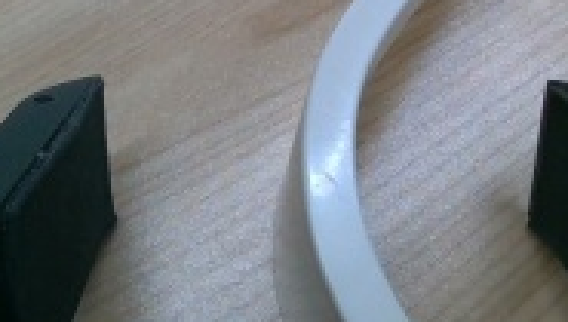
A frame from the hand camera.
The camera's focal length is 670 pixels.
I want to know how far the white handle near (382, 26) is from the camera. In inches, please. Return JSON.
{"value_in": 3.4}

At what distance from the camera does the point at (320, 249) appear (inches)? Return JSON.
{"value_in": 2.9}

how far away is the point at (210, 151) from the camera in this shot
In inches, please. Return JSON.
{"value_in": 4.4}

